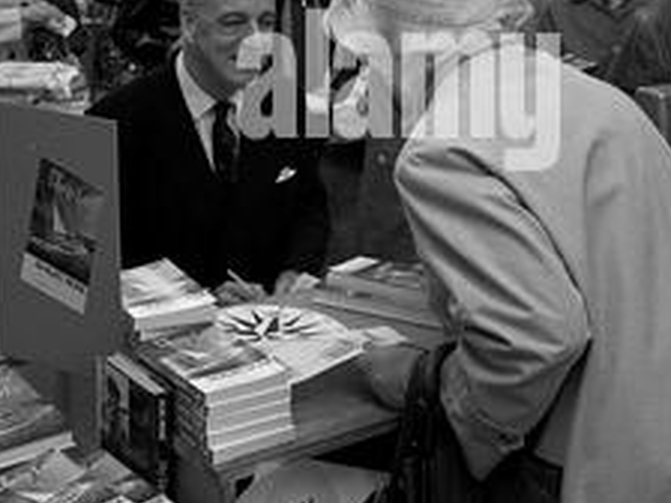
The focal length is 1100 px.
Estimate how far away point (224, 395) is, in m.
1.595
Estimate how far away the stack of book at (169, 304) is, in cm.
183.1
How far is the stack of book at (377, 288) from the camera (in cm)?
208.2
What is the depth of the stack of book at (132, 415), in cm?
165.1
